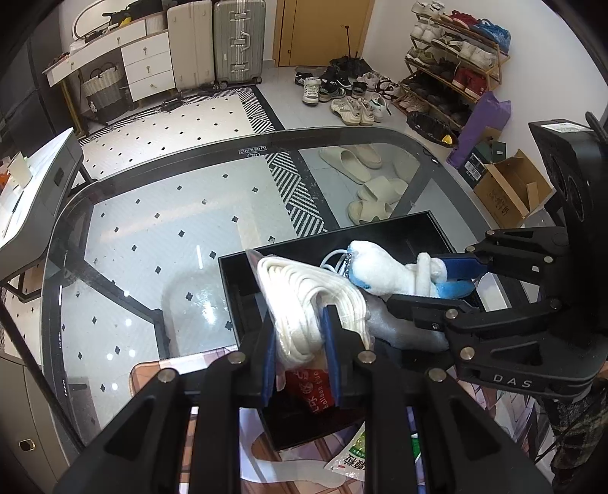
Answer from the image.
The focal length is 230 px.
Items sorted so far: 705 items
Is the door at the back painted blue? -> No, it's tan.
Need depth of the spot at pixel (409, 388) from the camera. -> Approx. 6.3 centimeters.
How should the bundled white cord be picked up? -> Grip it around the middle of the bundle so the loops stay together.
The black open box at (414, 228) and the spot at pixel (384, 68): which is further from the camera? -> The spot at pixel (384, 68).
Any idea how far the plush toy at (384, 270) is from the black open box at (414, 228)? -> Approx. 8.2 centimeters.
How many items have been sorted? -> 705 items
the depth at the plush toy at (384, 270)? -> Approx. 13.2 centimeters.
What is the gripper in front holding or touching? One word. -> Cord
